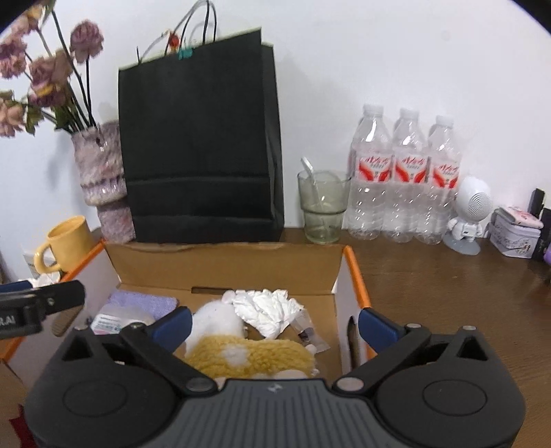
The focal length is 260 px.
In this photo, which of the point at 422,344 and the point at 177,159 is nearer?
the point at 422,344

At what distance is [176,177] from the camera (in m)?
0.36

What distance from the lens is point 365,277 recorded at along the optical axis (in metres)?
0.34

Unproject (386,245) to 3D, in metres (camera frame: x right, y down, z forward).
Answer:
(0.188, -0.005, 0.411)

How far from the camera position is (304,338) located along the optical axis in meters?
0.25

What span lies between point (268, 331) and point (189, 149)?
0.27 metres

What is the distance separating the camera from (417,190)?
36.4cm

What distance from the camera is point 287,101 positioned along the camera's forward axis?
37.9cm

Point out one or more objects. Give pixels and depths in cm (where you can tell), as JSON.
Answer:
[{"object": "small white figurine", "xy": [468, 214], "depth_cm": 35.2}, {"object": "tin", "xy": [513, 238]}, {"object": "glass", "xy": [324, 207]}, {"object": "black paper bag", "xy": [200, 152], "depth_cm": 33.2}, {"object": "yellow-and-white plush toy", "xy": [241, 352], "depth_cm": 17.8}]

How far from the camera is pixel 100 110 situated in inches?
16.40

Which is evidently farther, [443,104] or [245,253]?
[443,104]

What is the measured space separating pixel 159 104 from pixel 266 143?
0.18 metres

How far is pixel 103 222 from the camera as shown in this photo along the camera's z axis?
42.9cm

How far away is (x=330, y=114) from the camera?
14.92 inches

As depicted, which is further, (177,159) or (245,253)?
(177,159)

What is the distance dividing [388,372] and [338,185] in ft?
1.13

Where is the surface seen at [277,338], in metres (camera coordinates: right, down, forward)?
(0.000, 0.094, 0.255)

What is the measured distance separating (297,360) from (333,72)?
1.346 feet
